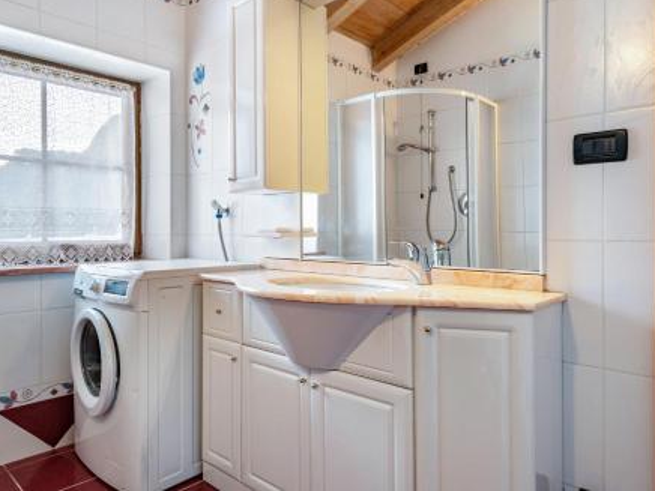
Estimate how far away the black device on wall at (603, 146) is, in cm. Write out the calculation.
Edge pixels: (572, 149), (628, 144)
True span: about 16.2 cm
Apparent span = sqrt((628 - 572)^2 + (149 - 144)^2) = 56 px
Focal length: about 460 px
Distance = focal length * true span / apparent span = 460 * 16.2 / 56 = 133.1 cm
